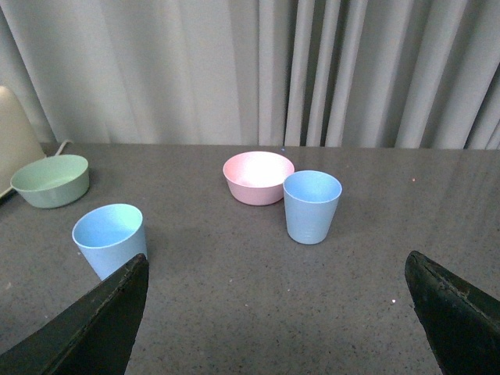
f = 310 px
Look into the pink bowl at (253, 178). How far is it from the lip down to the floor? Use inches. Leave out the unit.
1.6

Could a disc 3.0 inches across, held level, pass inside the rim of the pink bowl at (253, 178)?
yes

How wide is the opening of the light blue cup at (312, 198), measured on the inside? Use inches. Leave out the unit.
2.9

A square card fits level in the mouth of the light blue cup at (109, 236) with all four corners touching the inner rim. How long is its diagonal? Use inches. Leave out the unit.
2.8

